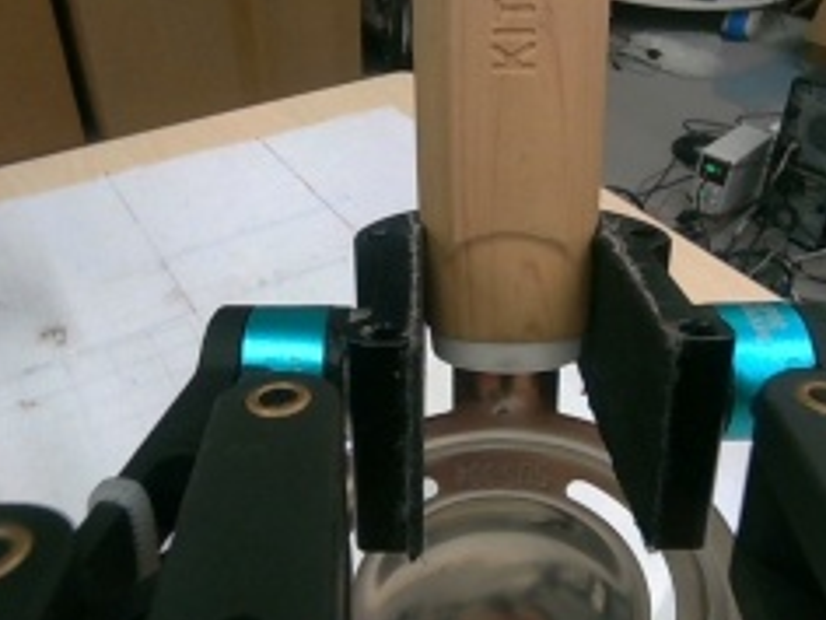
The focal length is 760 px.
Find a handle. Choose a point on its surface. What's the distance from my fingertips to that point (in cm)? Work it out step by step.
Where the fingertips would meet: at (486, 292), depth ≈ 11.2 cm
Handle: at (509, 40), depth ≈ 9.1 cm
Ahead = object depth − fingertip depth = 9.1 − 11.2 = -2.1 cm
Right of the fingertips ≈ 0.1 cm
Down from the fingertips ≈ -3.1 cm
Distance = √(ahead² + right² + down²) = √((-2.1)² + 0.1² + (-3.1)²) = 3.7 cm
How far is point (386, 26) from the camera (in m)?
2.267
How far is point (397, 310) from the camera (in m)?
0.082
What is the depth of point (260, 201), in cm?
58.1
